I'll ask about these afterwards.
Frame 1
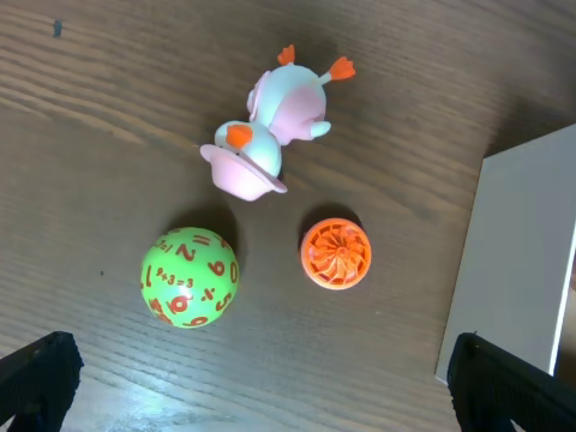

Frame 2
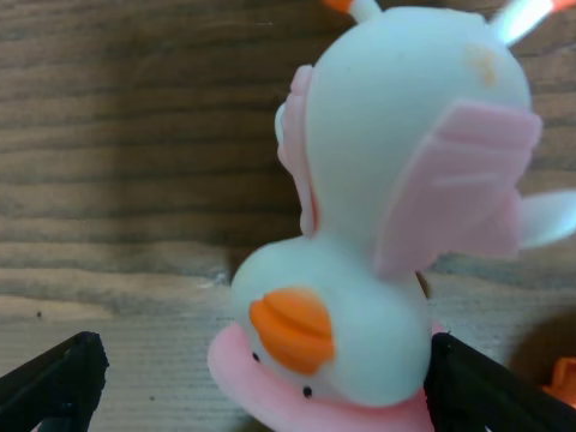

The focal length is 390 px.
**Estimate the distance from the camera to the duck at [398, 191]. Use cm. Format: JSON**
{"answer_cm": 7.6}

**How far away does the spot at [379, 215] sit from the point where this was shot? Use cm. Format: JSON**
{"answer_cm": 7.9}

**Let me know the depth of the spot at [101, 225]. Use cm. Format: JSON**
{"answer_cm": 13.0}

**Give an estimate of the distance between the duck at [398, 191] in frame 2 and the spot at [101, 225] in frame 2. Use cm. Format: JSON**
{"answer_cm": 10.2}

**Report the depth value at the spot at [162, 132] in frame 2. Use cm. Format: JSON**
{"answer_cm": 12.4}

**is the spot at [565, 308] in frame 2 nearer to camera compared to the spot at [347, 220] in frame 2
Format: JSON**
{"answer": false}

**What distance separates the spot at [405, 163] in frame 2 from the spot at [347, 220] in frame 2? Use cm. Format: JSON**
{"answer_cm": 1.6}

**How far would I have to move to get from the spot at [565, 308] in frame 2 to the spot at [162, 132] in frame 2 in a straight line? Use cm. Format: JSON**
{"answer_cm": 13.9}

